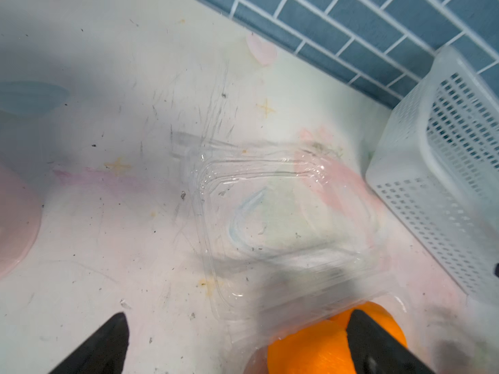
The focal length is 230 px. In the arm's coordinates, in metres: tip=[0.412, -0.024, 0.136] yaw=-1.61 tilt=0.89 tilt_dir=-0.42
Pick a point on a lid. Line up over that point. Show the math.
Lid: pixel (275, 213)
Where the gripper would land: (179, 289)
Error right in the image: about 0.106 m
Error up in the image: about 0.074 m
Image right, in the arm's axes = (cos(yaw), sin(yaw)) = (cos(-1.61), sin(-1.61)) = (-0.039, -0.999)
Image up, in the arm's axes = (-sin(yaw), cos(yaw)) = (0.999, -0.039)
Move = error right * image right + error up * image up = 0.106 * (-0.039, -0.999) + 0.074 * (0.999, -0.039) = (0.070, -0.109) m
New position = tip + move = (0.412, -0.024) + (0.070, -0.109) = (0.482, -0.133) m
Length of the move = sqrt(0.070^2 + (-0.109)^2) = 0.130 m
Lined up already (within 0.02 m)? 0.130 >= 0.02, so no
